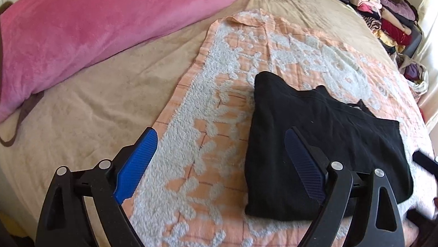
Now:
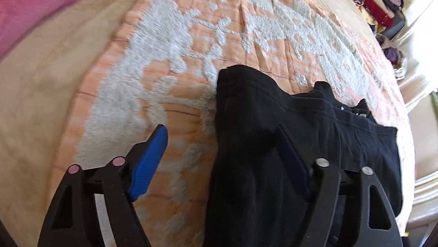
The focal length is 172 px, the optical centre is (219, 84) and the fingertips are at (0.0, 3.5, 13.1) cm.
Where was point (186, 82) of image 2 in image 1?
[238, 83]
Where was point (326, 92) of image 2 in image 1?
[322, 89]
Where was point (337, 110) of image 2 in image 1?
[330, 100]
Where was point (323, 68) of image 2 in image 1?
[325, 80]
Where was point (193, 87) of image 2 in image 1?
[242, 86]
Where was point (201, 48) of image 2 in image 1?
[245, 68]
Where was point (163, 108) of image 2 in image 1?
[227, 94]
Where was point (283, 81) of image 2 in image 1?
[294, 86]
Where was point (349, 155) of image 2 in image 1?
[340, 126]
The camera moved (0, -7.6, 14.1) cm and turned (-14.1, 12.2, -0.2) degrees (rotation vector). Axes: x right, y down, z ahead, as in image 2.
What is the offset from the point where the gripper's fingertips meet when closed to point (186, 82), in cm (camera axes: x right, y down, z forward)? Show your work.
Match in image 1: (238, 83)
Lens distortion: small
With the camera's turn undone = (238, 83) rotated by (14.1, -12.2, 0.2) degrees = (201, 40)
Disparity in y = 40 - 82 = -42 px
Pixels from centre = 40 - 84 = -44 px
Depth = (focal length · move down - pixels from centre · move ahead) / disparity = (172 · (-7.6) - (-44) · 14.1) / (-42) = (-1307.2 - (-620.4)) / (-42) = -686.8 / (-42) = 16.4 cm
Right of the camera ≈ -3.3 cm
Down from the camera ≈ -0.3 cm
Offset = (right, down, depth) - fingertips = (-3.3, -0.3, 16.4) - (0.0, 3.5, 13.1) = (-3.3, -3.8, 3.3) cm
Is that point where the fingertips would close? no
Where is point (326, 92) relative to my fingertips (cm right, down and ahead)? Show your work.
Match in image 1: (322, 89)
Lens distortion: too large to triangulate
Estimated depth ≈ 18.9 cm
Right of the camera ≈ 13.5 cm
Down from the camera ≈ 0.9 cm
Offset = (right, down, depth) - fingertips = (13.5, 0.9, 18.9) - (0.0, 3.5, 13.1) = (13.5, -2.6, 5.8) cm
Is that point where the fingertips would close? no
